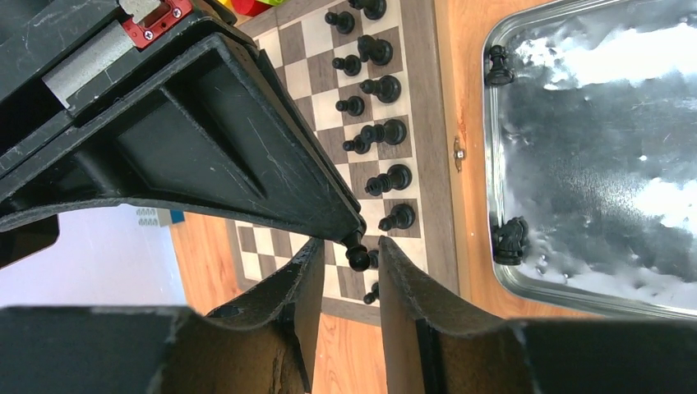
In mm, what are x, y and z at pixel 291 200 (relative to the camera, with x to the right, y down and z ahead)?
(-23, 0, 130)

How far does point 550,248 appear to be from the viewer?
0.234m

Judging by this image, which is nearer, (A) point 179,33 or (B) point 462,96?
(A) point 179,33

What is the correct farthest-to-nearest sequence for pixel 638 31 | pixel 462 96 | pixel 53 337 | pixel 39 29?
pixel 462 96
pixel 638 31
pixel 39 29
pixel 53 337

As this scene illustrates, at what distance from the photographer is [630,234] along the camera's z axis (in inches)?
8.09

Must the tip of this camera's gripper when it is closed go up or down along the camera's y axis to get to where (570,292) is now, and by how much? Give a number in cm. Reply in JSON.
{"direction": "down", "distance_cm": 4.3}

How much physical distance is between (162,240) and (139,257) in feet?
0.141

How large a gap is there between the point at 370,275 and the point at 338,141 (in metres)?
0.117

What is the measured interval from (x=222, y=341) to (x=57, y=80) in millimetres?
107

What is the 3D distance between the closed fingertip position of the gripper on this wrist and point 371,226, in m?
0.146

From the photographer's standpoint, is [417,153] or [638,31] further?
[417,153]

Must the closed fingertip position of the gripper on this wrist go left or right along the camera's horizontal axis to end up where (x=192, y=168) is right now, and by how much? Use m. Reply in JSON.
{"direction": "left", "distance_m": 0.056}

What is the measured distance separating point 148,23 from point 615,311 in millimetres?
275

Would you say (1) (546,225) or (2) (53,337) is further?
(1) (546,225)

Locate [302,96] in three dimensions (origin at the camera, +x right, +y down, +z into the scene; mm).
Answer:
(-46, -91, 311)

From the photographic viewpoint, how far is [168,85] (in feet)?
0.353

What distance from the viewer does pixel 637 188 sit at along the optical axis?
0.655 ft

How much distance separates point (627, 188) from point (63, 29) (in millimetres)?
260

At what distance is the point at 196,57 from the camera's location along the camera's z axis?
0.104 m

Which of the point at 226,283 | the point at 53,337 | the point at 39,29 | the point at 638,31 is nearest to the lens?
the point at 53,337

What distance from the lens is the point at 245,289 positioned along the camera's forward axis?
429mm

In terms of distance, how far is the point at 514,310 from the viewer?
26.2 cm

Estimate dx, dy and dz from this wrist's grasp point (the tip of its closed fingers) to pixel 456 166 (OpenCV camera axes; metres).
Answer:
(0.075, -0.042, 0.108)

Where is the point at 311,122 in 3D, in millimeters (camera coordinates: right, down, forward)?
(-38, -68, 312)

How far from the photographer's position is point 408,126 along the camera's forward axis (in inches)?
10.12

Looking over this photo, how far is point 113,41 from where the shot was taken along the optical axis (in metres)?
0.097

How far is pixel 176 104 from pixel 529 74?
0.669 feet
